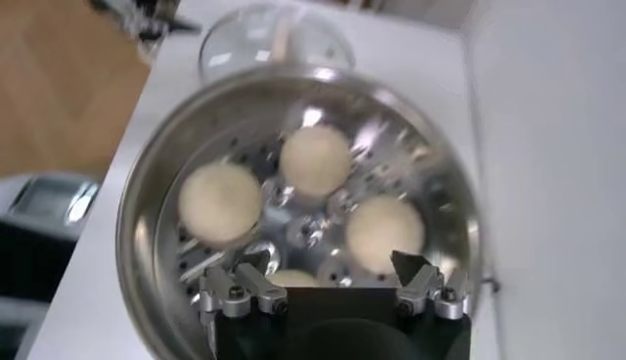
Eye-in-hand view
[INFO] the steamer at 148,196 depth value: 10.5 inches
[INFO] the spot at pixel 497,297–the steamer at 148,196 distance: 19.2 inches
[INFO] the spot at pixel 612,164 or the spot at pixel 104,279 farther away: the spot at pixel 104,279
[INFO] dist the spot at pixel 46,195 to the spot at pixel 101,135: 14.7 inches
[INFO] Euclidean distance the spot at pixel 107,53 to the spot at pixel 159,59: 45.1 inches
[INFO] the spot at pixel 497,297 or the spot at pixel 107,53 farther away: the spot at pixel 107,53
